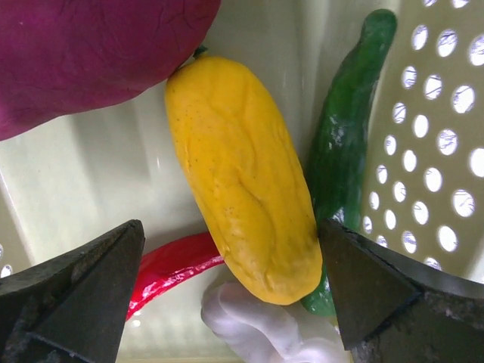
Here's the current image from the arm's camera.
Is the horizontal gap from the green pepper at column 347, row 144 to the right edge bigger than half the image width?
No

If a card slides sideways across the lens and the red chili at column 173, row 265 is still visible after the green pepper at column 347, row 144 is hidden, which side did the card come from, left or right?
Right

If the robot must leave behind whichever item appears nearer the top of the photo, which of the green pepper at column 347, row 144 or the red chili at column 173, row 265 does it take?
The red chili

